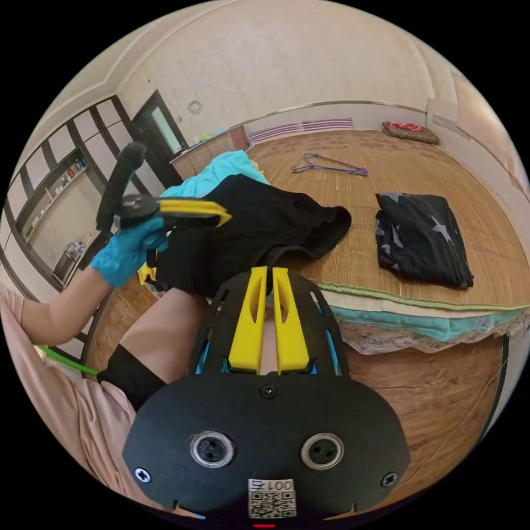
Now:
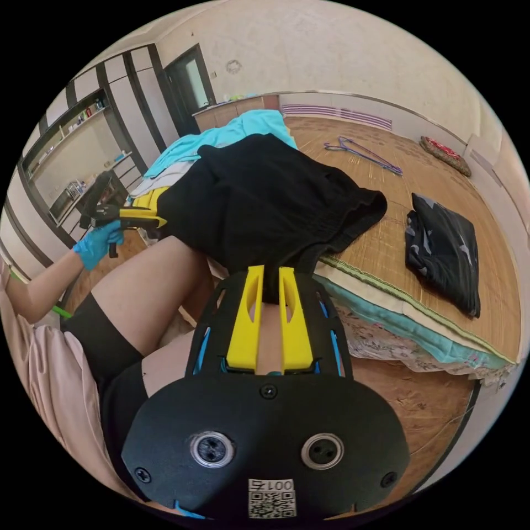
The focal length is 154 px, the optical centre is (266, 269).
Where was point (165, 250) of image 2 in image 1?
[171, 300]
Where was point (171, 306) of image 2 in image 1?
[188, 343]
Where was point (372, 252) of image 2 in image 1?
[345, 264]
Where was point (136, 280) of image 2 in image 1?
[155, 330]
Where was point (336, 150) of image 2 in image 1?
[303, 171]
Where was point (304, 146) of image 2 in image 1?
[274, 176]
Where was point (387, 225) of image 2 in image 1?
[357, 233]
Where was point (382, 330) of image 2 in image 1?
[374, 328]
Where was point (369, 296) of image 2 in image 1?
[347, 304]
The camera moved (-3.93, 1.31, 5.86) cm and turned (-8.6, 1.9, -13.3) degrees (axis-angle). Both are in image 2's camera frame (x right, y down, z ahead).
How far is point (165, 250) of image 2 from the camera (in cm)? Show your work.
Same point in image 1: (171, 300)
Lens distortion: too large to triangulate
Estimated depth ≈ 32.8 cm
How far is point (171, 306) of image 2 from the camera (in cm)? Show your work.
Same point in image 1: (188, 343)
Lens distortion: too large to triangulate
Estimated depth ≈ 31.2 cm
